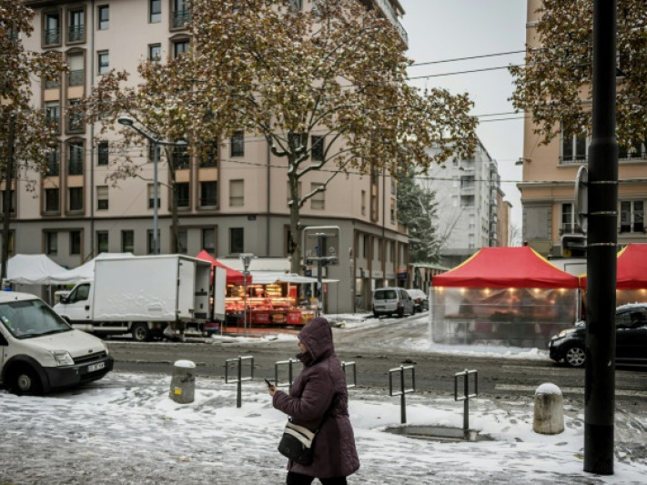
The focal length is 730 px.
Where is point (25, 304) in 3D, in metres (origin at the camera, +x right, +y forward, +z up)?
(-5.60, 13.60, -1.16)

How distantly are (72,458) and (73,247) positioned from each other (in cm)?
4418

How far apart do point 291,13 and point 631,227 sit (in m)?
20.2

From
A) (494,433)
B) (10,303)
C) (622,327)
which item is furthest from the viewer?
(622,327)

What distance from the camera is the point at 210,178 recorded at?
46206mm

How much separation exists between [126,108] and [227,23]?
21.7ft

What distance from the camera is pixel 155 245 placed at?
31.7 meters

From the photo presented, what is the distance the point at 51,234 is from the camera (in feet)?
165

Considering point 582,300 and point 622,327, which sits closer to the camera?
point 622,327

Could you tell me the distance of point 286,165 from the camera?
150 ft

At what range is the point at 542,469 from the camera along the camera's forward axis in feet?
25.7

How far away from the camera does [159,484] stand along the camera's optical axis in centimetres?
695

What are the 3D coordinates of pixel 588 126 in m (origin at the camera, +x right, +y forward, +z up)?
(8.70, 24.11, 3.80)

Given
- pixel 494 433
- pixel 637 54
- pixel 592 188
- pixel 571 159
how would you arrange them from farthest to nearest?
pixel 571 159, pixel 637 54, pixel 494 433, pixel 592 188

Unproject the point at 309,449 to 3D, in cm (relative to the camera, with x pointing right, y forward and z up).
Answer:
(-9, 479, -136)

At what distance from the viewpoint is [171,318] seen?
24.5 m

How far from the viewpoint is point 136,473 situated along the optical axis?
7.35 metres

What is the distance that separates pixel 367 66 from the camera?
29.0 meters

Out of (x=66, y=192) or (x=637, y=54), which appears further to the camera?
(x=66, y=192)

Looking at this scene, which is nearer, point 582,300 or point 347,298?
point 582,300

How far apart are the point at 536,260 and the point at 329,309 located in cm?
2588

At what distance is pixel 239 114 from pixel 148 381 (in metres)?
16.8

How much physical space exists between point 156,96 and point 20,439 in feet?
61.4
